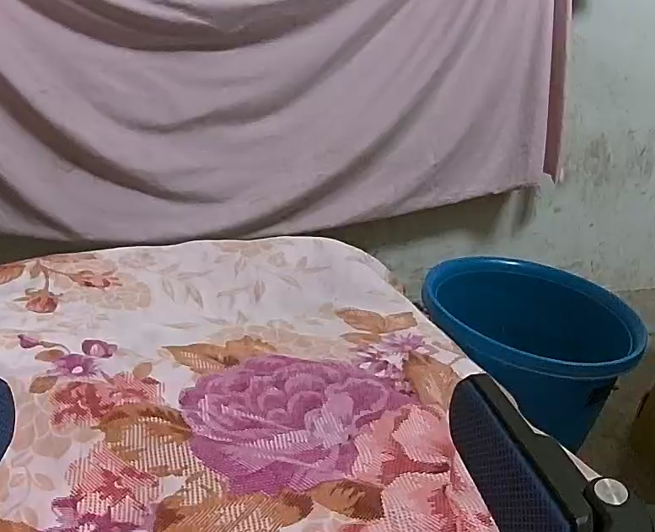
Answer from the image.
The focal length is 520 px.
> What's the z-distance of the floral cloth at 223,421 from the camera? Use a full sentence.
The floral cloth at 223,421 is at a depth of 24.6 cm.
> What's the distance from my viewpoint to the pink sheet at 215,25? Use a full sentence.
Relative to the camera, the pink sheet at 215,25 sits at a depth of 107.5 cm.
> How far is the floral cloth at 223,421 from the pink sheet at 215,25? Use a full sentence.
The distance of the floral cloth at 223,421 from the pink sheet at 215,25 is about 105.7 cm.
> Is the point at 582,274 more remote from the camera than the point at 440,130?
Yes.
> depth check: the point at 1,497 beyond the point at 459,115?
No.
